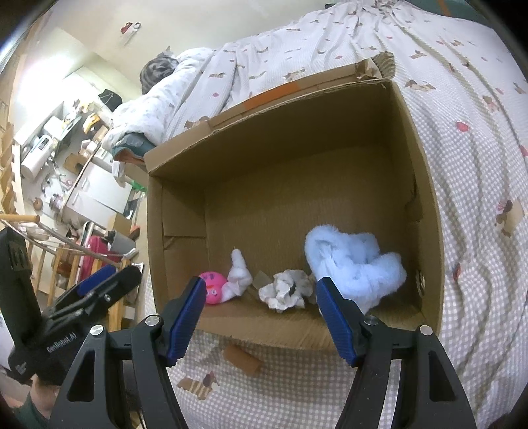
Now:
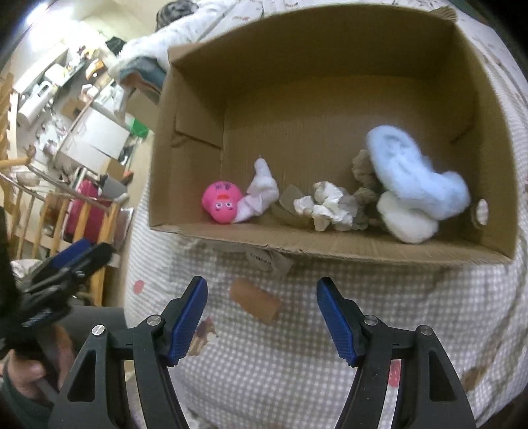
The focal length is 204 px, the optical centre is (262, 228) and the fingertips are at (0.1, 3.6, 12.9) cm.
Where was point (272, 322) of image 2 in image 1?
[256, 375]
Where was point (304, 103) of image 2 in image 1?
[265, 194]
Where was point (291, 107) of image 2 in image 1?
[256, 198]
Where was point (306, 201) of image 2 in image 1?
[269, 289]
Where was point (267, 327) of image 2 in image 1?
[252, 378]
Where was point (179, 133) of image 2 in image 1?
[167, 236]
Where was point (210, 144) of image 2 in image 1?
[195, 237]
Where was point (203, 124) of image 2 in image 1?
[186, 221]
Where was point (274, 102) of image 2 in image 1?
[242, 194]
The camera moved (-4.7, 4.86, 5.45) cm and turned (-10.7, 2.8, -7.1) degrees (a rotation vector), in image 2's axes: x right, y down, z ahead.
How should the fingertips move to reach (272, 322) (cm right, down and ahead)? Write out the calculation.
Match in image 1: (256, 375)
Lens distortion: too large to triangulate
Estimated depth ≈ 17.3 cm
Right of the camera ≈ 0.9 cm
Down from the camera ≈ 8.6 cm
Offset = (right, down, depth) − fingertips = (0.9, 8.6, 17.3) − (0.1, 3.6, 12.9) = (0.8, 5.0, 4.4) cm
Between the fingers? no
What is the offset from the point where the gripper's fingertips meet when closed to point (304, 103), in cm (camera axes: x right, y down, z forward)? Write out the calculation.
Match in image 1: (265, 194)
Lens distortion: too large to triangulate
Estimated depth ≈ 19.3 cm
Right of the camera ≈ 4.7 cm
Down from the camera ≈ -14.0 cm
Offset = (right, down, depth) − fingertips = (4.7, -14.0, 19.3) − (0.1, 3.6, 12.9) = (4.6, -17.6, 6.4) cm
Between the fingers? no
